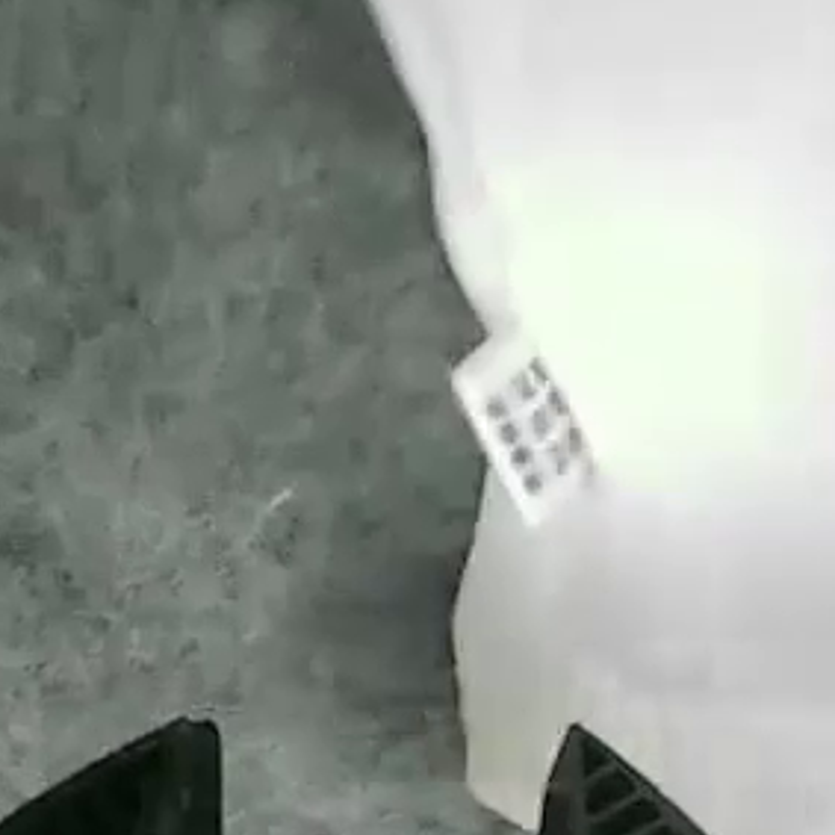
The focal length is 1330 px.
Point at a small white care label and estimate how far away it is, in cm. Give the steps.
Pixel: (517, 414)
Edge pixels: (484, 346), (563, 504)
Apparent span = √((563 − 484)² + (504 − 346)²) = 177 px
Physical span ≈ 1.8 cm
Distance from the camera = focal length × physical span / apparent span = 1330 × 1.8 / 177 = 13.5 cm
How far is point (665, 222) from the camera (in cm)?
12.0
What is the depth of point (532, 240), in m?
0.12
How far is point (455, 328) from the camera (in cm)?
12.4
